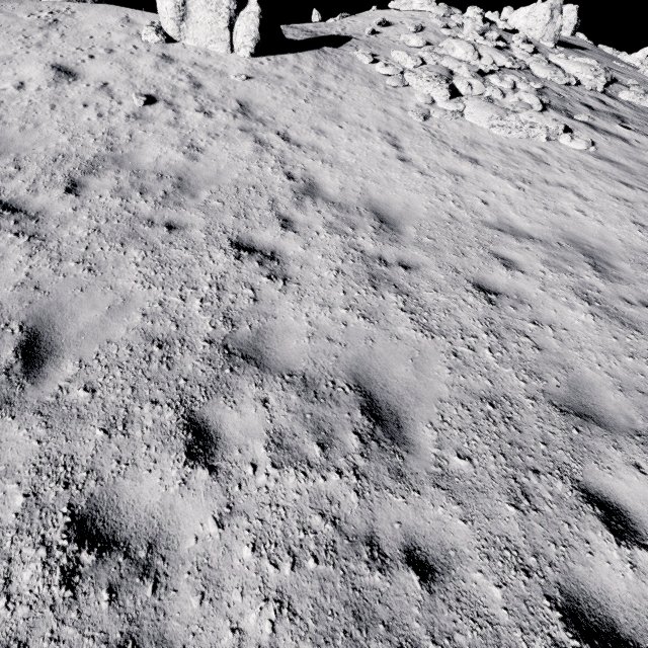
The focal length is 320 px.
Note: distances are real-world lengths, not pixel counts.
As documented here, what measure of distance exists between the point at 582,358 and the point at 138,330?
606 centimetres

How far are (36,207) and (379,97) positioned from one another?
33.2 feet

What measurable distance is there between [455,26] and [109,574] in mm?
24456

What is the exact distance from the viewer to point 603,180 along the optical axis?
335 inches

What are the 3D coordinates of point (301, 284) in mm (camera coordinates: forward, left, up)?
(5043, 355, 622)

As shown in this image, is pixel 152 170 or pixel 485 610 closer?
pixel 485 610

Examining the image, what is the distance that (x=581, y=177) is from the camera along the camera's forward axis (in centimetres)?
850

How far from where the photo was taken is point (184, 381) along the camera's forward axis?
3.75 m

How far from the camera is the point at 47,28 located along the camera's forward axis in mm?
11312

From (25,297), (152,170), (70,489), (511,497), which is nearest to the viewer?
(70,489)

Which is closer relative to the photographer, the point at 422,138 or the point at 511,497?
the point at 511,497

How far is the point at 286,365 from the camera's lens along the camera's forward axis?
13.2ft

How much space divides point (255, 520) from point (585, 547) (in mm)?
3015

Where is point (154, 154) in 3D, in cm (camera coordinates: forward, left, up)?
(727, 380, 380)

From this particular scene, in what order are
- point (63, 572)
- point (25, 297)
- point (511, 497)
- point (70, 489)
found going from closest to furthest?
point (63, 572) < point (70, 489) < point (511, 497) < point (25, 297)

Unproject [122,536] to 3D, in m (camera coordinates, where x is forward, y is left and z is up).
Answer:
(2.72, 1.69, -1.78)

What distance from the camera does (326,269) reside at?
5309 mm

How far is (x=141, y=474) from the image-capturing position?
3.05m

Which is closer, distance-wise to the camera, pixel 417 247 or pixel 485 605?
pixel 485 605

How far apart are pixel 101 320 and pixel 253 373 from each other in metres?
2.17

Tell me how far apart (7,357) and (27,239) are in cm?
246

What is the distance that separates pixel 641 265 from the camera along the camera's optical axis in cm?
627

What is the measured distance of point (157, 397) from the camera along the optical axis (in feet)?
11.8
